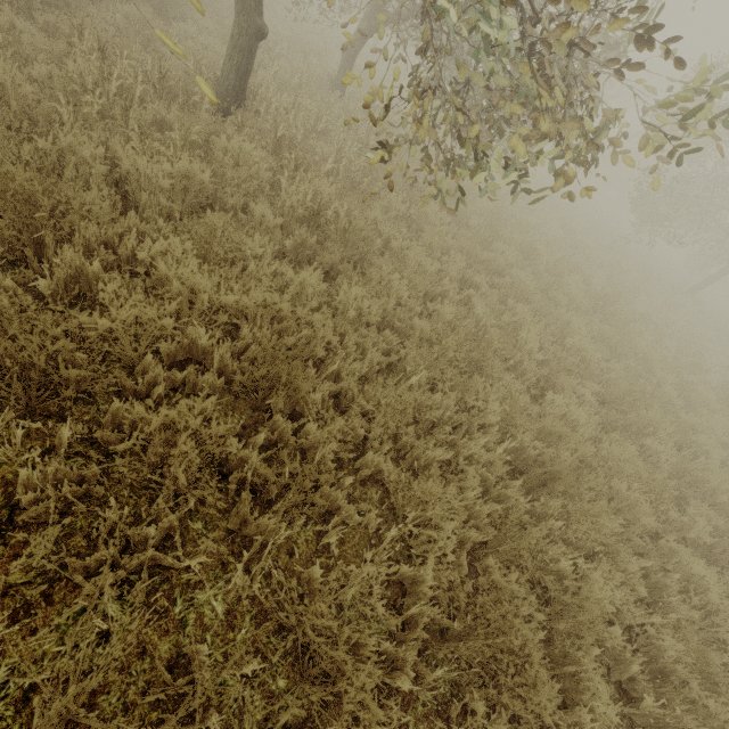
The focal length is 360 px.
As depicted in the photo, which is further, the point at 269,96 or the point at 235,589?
the point at 269,96

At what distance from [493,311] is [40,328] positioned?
5888mm

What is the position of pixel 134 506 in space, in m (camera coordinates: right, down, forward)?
(-1.51, 0.93, 2.40)

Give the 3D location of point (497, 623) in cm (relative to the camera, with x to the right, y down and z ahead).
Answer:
(90, 176, 247)

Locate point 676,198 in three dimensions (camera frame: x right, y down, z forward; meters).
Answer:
(13.50, -7.18, 15.80)

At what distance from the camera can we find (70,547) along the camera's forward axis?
2129 mm

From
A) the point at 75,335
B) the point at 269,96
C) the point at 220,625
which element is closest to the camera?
the point at 220,625

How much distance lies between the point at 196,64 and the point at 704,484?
34.3ft

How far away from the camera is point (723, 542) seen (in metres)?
4.80

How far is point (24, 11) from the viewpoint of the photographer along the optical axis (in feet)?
18.1

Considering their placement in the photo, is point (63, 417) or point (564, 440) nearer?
point (63, 417)

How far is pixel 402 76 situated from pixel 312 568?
2374 centimetres

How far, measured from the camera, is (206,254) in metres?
3.90

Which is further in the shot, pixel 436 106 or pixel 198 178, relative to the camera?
pixel 436 106

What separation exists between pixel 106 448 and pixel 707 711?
5336mm

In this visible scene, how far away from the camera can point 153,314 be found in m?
2.71

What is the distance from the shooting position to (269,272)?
13.7 feet

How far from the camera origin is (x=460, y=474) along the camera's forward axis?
363 centimetres

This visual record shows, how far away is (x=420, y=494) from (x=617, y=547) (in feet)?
8.25

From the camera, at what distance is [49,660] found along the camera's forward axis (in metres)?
1.83

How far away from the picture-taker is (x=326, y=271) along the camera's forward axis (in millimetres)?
5234

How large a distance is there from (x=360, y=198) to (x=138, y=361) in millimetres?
4957

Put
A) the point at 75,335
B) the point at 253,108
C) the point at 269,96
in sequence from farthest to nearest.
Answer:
the point at 269,96, the point at 253,108, the point at 75,335
